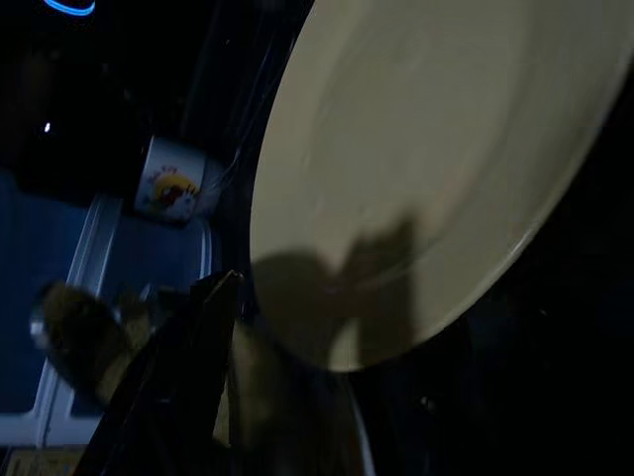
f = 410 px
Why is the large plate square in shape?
The large plate is not square; it has a curved, rounded edge.
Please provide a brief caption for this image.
Shadowed pale plate in a dim setting
At what distance from the camera does pixel <349, 301> appear, in cm?
17.2 cm
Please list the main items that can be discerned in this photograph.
A plate, a decorated cup, a glowing blue curve
